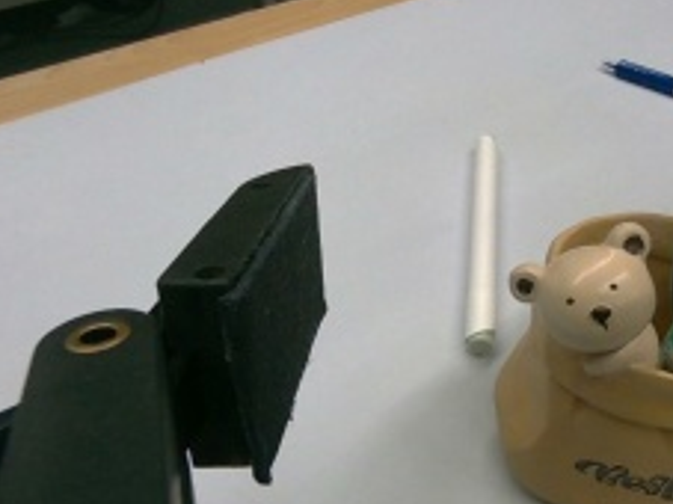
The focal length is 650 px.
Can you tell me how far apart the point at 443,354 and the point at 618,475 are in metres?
0.093

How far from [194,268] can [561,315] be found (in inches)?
3.79

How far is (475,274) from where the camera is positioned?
0.902 feet

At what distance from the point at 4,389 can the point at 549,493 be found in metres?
0.203

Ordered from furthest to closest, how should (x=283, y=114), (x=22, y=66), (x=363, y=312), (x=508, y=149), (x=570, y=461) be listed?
(x=22, y=66)
(x=283, y=114)
(x=508, y=149)
(x=363, y=312)
(x=570, y=461)

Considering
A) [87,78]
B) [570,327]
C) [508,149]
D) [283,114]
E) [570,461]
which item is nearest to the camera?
[570,327]

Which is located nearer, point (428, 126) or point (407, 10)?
point (428, 126)

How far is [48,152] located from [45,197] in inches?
1.66

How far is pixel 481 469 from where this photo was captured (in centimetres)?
21.8

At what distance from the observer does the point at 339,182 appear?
34.7cm

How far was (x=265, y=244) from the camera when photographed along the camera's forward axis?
0.282 ft

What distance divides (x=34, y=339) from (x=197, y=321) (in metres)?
0.233

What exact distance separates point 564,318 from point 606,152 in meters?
0.238

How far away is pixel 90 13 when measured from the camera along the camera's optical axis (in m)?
2.150

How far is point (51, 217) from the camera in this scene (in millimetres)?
343

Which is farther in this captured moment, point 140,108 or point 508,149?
point 140,108

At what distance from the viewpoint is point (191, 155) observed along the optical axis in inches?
14.77

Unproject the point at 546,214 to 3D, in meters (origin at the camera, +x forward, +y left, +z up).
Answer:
(0.313, -0.106, 0.019)

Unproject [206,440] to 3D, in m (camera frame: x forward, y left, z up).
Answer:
(0.084, 0.016, -0.023)

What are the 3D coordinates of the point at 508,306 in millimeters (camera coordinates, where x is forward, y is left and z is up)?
(272, -75, -24)

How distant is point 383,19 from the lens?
49.6cm

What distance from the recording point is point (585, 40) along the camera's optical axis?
45.5 centimetres

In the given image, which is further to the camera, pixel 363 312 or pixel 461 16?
pixel 461 16
